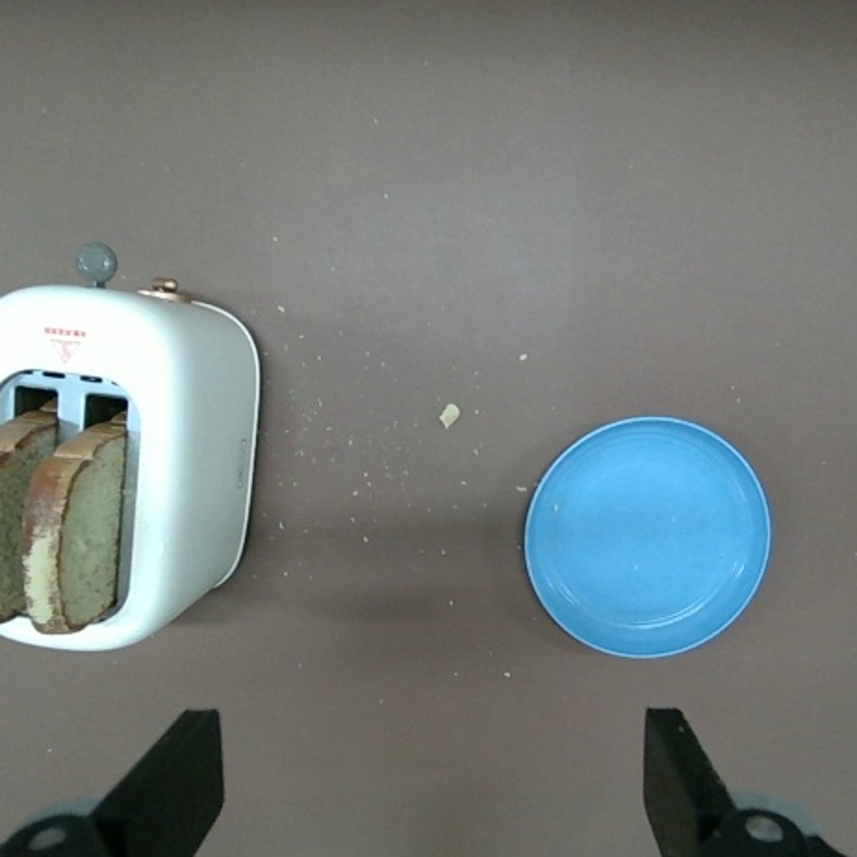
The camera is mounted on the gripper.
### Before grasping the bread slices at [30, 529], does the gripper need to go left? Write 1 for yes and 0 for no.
1

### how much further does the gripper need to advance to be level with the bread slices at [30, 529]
Only counting the approach direction, the bread slices at [30, 529] is forward of the fingertip plane by 19.0 cm.

